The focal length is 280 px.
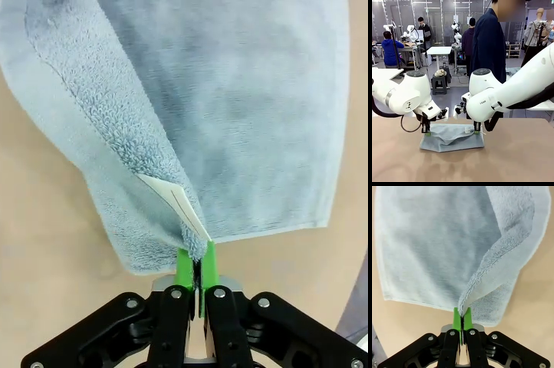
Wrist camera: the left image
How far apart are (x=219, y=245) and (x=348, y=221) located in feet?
0.51

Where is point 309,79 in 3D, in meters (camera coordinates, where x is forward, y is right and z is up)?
(0.198, 0.101, 0.085)

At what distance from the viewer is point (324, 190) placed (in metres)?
0.24

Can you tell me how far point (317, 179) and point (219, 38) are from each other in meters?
0.15

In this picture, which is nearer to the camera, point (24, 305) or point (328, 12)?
point (328, 12)

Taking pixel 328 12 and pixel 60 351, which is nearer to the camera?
pixel 60 351

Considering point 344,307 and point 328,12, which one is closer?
point 328,12

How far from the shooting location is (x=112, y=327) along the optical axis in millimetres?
85

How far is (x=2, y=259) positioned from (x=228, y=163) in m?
0.21

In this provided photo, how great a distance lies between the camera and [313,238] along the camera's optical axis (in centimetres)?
26.2

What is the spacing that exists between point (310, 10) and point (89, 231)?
0.25m

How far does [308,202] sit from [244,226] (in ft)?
0.22

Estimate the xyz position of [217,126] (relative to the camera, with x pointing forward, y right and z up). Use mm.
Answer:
(198, 24, 41)

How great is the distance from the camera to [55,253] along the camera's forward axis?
0.21 m

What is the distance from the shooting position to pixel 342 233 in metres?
0.27

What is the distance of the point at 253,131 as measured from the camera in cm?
20.5

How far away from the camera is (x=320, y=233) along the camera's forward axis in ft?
0.86

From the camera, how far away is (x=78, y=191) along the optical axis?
194mm

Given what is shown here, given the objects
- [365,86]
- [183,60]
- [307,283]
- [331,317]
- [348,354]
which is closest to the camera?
[348,354]

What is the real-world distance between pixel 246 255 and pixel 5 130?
227mm

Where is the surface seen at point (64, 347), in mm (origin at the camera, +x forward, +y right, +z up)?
(72, -38, -52)

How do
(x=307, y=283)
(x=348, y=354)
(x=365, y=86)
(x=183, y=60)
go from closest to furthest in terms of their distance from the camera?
(x=348, y=354) → (x=183, y=60) → (x=365, y=86) → (x=307, y=283)

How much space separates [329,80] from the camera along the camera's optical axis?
201 millimetres
